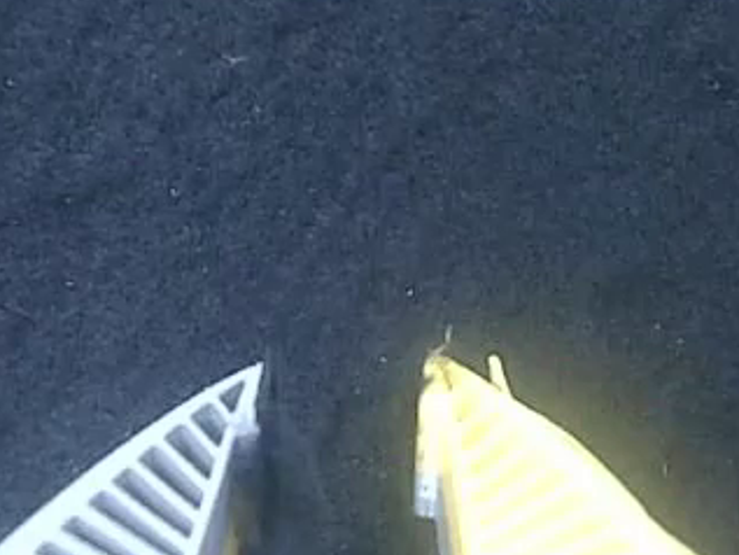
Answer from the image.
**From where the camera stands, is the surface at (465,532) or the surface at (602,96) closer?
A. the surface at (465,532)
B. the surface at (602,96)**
A

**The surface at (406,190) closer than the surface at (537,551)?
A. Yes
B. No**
B

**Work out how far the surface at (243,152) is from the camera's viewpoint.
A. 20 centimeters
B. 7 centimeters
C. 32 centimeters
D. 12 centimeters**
A

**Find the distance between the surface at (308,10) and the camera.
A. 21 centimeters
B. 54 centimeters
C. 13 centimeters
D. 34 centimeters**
A

